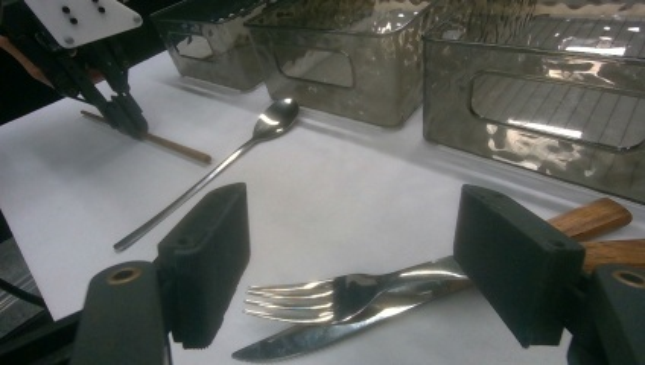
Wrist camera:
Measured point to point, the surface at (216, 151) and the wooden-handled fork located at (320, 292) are seven inches apart.
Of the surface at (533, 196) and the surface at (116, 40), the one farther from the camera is the surface at (116, 40).
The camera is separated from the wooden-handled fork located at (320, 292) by seven inches.
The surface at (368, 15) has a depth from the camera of eighteen inches.
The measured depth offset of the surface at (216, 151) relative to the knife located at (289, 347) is five inches.
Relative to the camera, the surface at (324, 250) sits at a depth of eight inches.
